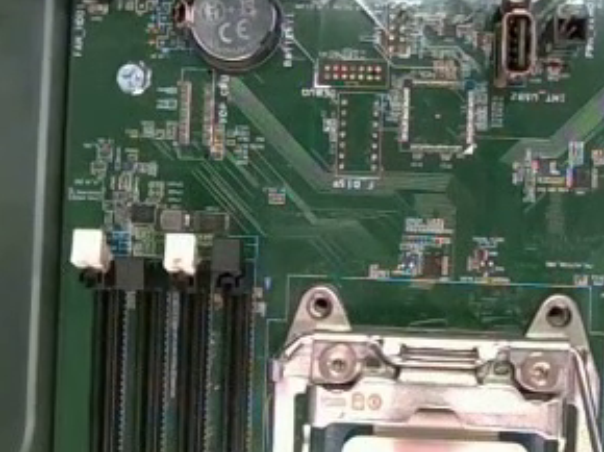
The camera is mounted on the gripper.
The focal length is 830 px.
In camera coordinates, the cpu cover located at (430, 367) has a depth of 18.7 centimeters.
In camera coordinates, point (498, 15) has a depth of 18.9 centimeters.
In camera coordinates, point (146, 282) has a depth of 18.7 centimeters.
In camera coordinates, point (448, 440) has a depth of 18.5 centimeters.
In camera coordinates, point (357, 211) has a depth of 19.5 centimeters.
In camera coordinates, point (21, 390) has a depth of 19.4 centimeters.
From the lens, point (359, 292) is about 19.5 centimeters away.
